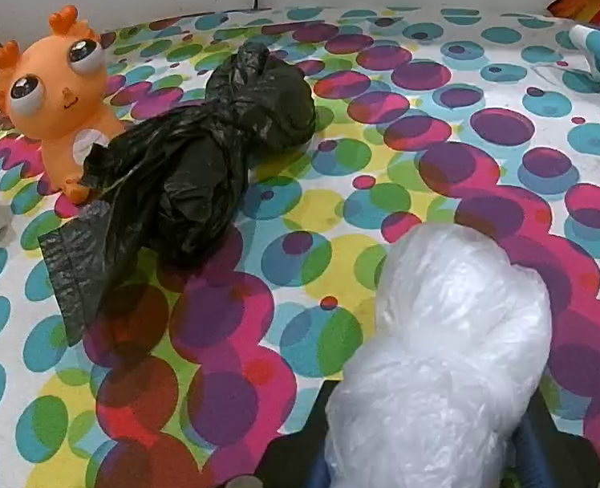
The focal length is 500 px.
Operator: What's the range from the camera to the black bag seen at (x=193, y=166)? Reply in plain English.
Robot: Seen from the camera, the black bag seen at (x=193, y=166) lies at a depth of 0.159 metres.
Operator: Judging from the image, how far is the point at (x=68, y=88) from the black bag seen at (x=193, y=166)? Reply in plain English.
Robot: Measured point to point, the point at (x=68, y=88) and the black bag seen at (x=193, y=166) are 0.085 metres apart.
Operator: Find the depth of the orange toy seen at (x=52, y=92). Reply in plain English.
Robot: The z-distance from the camera to the orange toy seen at (x=52, y=92) is 0.186 metres.
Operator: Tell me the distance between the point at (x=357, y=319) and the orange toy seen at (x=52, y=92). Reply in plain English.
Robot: The 3D distance between the point at (x=357, y=319) and the orange toy seen at (x=52, y=92) comes to 0.158 metres.
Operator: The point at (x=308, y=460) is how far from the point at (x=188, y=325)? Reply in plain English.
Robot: The distance from the point at (x=188, y=325) to the point at (x=308, y=460) is 0.084 metres.
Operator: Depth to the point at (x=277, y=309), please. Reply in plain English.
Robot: The point at (x=277, y=309) appears at a camera distance of 0.156 metres.
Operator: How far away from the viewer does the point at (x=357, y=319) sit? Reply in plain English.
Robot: In camera coordinates, the point at (x=357, y=319) has a depth of 0.147 metres.
